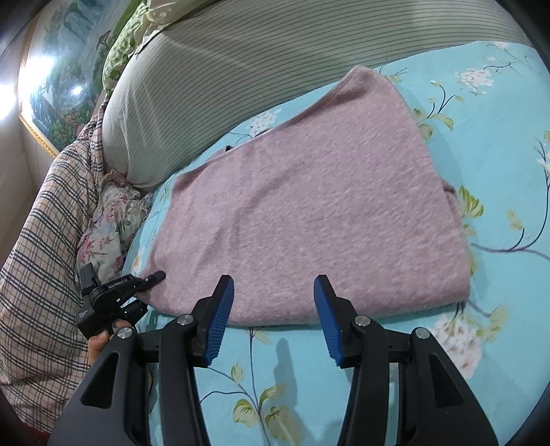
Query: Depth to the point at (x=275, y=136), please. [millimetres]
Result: 302
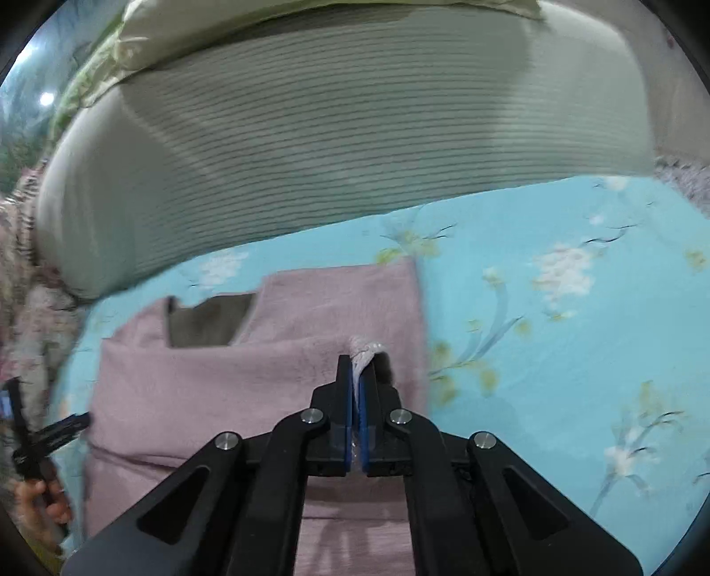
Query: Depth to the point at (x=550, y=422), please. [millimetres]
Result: 116
